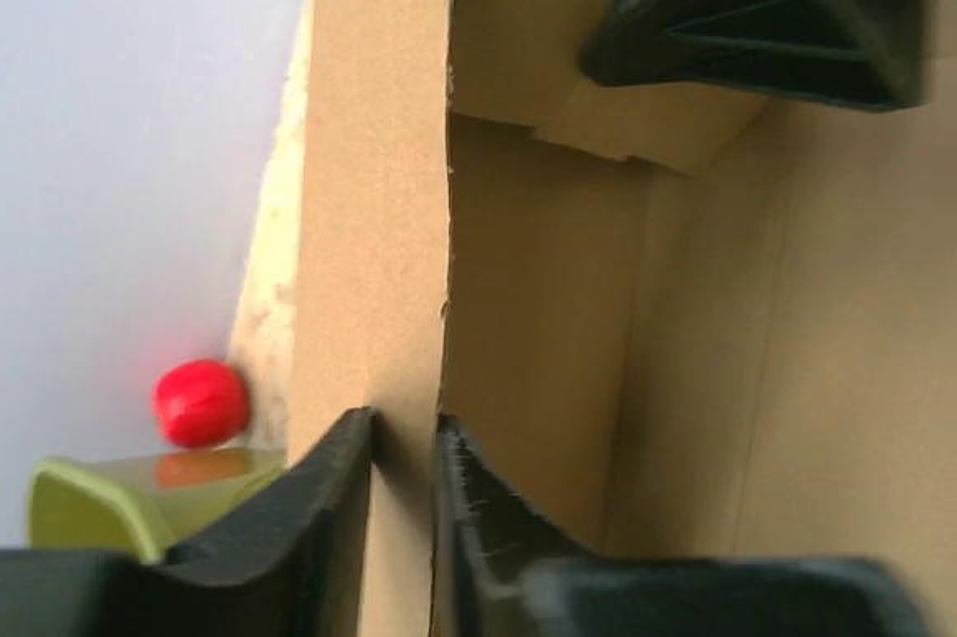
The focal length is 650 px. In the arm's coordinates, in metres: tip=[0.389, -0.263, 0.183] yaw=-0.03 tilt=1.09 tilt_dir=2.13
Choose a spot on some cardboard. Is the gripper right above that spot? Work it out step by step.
Cardboard: pixel (705, 363)
Going straight down, the gripper lands at: (404, 425)
Offset right in the picture ≈ 0.006 m
Offset up in the picture ≈ 0.006 m
Picture right, in the arm's axes = (cos(yaw), sin(yaw)) = (cos(-0.03), sin(-0.03)) = (1.000, -0.030)
Picture up, in the arm's axes = (-sin(yaw), cos(yaw)) = (0.030, 1.000)
Move = offset right × picture right + offset up × picture up = 0.006 × (1.000, -0.030) + 0.006 × (0.030, 1.000) = (0.006, 0.006) m
Target = tip + move = (0.389, -0.263) + (0.006, 0.006) = (0.395, -0.257) m
Length of the move = √(0.006² + 0.006²) = 0.008 m
Lined up (within 0.02 m)? 0.008 < 0.02, so yes
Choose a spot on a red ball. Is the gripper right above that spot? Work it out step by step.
Red ball: pixel (200, 400)
Going straight down, the gripper lands at: (404, 425)
Offset right in the picture ≈ -0.398 m
Offset up in the picture ≈ -0.047 m (as if seen from straight overhead; perspective puts the point's pixel above the landing spot)
Picture right, in the arm's axes = (cos(yaw), sin(yaw)) = (cos(-0.03), sin(-0.03)) = (1.000, -0.030)
Picture up, in the arm's axes = (-sin(yaw), cos(yaw)) = (0.030, 1.000)
Move = offset right × picture right + offset up × picture up = -0.398 × (1.000, -0.030) + (-0.047) × (0.030, 1.000) = (-0.399, -0.035) m
Target = tip + move = (0.389, -0.263) + (-0.399, -0.035) = (-0.010, -0.298) m
Length of the move = √((-0.399)² + (-0.035)²) = 0.401 m
Lined up (within 0.02 m)? 0.401 ≥ 0.02, so no
